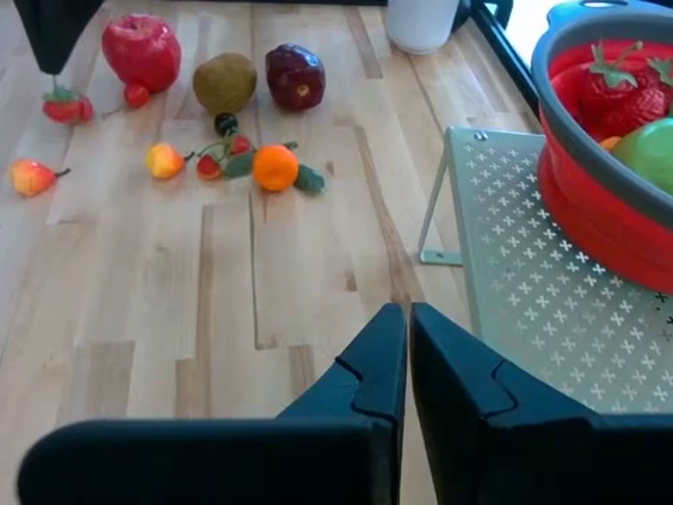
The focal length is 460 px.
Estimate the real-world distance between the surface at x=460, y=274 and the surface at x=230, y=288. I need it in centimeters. 20.0 cm or so.
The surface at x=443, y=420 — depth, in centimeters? 7.5 cm.
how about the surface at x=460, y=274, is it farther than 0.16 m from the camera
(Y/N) Y
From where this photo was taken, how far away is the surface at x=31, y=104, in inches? About 20.1 in from the camera.
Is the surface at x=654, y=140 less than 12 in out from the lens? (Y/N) Y
